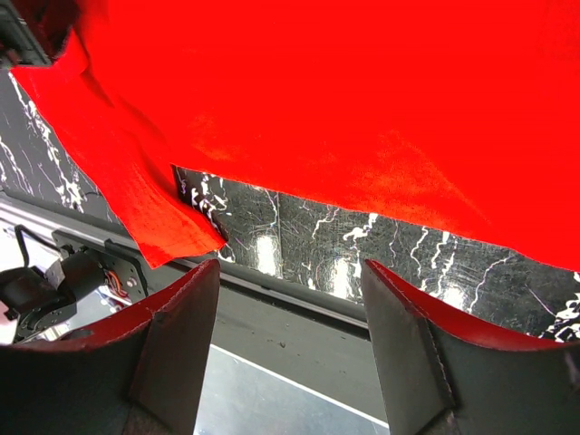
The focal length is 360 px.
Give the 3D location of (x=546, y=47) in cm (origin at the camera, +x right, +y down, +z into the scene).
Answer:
(12.9, -8.9, 17.9)

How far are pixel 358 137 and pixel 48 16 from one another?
0.256 metres

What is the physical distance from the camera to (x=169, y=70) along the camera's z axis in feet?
0.969

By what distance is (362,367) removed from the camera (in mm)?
371

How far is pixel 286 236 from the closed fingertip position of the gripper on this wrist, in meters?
0.186

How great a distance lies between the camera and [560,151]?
19.7 cm

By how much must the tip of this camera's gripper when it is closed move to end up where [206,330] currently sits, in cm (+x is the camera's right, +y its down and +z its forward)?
(-3.0, 2.0, -2.1)

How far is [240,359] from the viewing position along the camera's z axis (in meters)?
0.483

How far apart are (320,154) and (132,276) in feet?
1.212

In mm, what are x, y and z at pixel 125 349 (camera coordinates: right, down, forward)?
(-33, 25, 68)

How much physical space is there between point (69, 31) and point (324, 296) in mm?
326

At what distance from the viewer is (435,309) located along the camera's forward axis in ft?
0.301

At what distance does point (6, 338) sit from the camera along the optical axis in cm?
41.6

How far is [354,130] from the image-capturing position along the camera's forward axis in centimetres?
24.8

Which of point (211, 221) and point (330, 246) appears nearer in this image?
point (330, 246)

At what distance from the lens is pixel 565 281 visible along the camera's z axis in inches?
9.17

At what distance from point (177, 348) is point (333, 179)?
201mm

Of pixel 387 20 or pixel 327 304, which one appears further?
pixel 327 304

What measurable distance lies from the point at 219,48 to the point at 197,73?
3.3 centimetres

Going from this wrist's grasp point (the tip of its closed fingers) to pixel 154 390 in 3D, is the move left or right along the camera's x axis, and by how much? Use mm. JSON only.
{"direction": "left", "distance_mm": 30}

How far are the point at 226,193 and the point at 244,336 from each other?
20.2 centimetres

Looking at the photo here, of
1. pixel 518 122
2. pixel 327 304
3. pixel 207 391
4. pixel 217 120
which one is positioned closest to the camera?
pixel 518 122

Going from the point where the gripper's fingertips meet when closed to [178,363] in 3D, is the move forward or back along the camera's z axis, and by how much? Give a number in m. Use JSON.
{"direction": "back", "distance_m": 0.051}

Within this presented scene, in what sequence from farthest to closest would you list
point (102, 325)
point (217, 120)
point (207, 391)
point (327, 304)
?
point (207, 391)
point (327, 304)
point (217, 120)
point (102, 325)

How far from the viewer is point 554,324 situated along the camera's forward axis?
25.1 centimetres

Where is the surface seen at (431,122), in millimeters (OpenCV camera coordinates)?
(87, -62, 221)

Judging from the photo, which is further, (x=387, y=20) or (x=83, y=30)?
(x=83, y=30)
